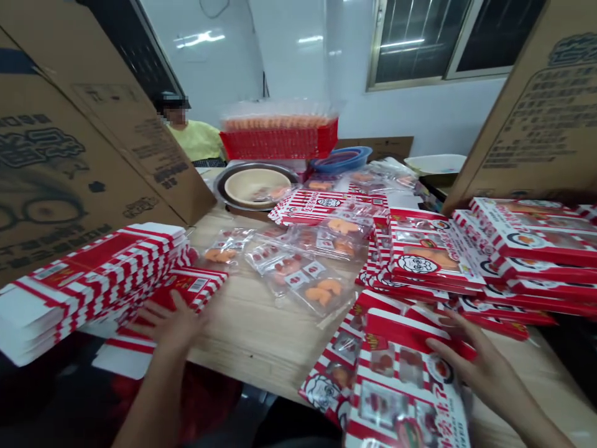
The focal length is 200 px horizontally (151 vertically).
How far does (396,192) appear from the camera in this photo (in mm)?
746

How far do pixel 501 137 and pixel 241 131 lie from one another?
2.558ft

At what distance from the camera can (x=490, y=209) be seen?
358 millimetres

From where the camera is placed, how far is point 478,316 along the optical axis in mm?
347

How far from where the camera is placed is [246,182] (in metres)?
0.782

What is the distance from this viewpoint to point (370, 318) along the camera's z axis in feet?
1.008

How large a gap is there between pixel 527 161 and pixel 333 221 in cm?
40.3

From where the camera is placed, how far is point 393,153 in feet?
6.277

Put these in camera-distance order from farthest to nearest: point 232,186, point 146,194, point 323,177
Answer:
point 323,177, point 232,186, point 146,194

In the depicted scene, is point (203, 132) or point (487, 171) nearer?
point (487, 171)

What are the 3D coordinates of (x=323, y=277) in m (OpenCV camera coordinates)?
(0.062, 0.171, 0.478)

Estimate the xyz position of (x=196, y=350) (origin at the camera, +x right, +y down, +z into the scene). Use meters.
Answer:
(-0.193, 0.320, 0.377)

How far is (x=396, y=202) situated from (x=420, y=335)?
521 mm

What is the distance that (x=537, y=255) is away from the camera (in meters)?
0.267

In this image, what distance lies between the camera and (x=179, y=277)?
1.552 ft

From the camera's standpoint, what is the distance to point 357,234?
537 millimetres

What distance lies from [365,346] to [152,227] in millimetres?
527

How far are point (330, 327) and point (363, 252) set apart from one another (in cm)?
23.7

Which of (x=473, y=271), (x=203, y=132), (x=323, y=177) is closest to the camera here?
(x=473, y=271)

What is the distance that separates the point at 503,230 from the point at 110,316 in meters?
0.731

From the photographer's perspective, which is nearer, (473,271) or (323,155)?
(473,271)

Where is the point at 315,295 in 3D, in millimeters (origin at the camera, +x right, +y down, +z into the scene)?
(38, 210, 436)

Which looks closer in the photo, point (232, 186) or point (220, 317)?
point (220, 317)
